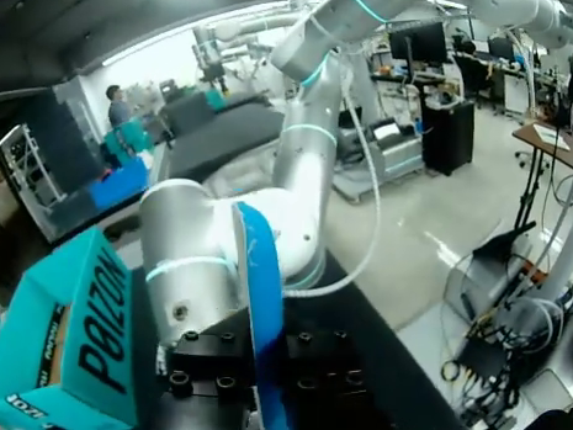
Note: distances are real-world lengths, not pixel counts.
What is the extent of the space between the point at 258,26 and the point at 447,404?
1.36 m

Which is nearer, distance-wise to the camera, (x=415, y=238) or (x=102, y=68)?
(x=415, y=238)

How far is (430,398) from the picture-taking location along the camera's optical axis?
0.22m

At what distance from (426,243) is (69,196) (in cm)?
214.2

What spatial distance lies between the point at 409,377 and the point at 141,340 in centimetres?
44.4

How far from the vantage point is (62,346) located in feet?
1.20

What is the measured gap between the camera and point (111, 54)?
2.99 m

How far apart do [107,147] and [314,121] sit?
167.4 centimetres

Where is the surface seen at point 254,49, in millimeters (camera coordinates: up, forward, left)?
(1426, 1915, 247)

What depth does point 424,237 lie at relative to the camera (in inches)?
54.54

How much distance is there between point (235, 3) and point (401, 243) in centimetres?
436.1

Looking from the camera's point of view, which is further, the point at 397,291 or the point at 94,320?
the point at 397,291

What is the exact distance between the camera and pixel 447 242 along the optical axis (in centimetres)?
130.0

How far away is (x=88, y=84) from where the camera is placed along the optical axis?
3103 millimetres

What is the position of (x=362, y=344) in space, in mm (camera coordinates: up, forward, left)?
(-176, 316, -108)

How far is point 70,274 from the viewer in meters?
0.48

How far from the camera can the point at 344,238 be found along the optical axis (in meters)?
1.54

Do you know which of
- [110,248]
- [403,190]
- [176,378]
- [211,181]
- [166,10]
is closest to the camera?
[176,378]

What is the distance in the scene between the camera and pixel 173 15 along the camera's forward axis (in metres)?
3.00

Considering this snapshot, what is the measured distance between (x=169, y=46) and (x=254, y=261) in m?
4.68

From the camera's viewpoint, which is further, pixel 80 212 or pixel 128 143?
pixel 128 143

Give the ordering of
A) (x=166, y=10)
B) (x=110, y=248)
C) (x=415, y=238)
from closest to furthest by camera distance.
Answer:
(x=110, y=248), (x=415, y=238), (x=166, y=10)

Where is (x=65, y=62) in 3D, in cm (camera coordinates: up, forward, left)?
(269.8, 266.5, 371.5)
